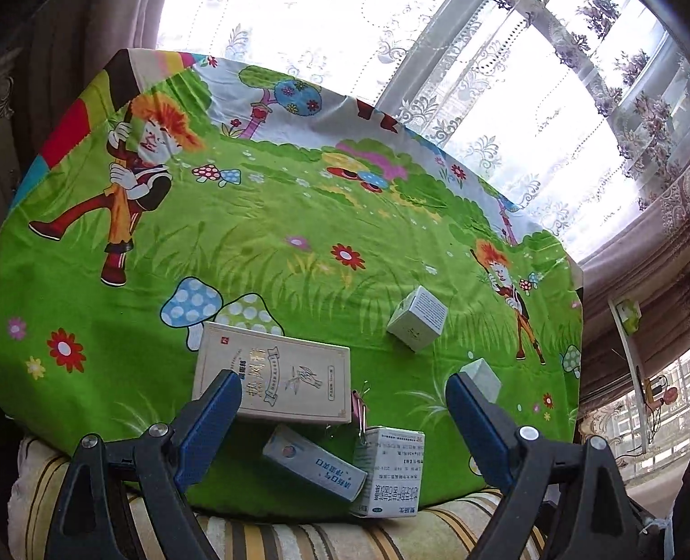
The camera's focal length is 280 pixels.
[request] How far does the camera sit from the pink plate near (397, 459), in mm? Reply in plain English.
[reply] I can't find the pink plate in this picture.
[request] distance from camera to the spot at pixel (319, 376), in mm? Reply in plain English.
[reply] The spot at pixel (319, 376) sits about 163 mm away.
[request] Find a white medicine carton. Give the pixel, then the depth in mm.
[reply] (390, 471), 156 mm
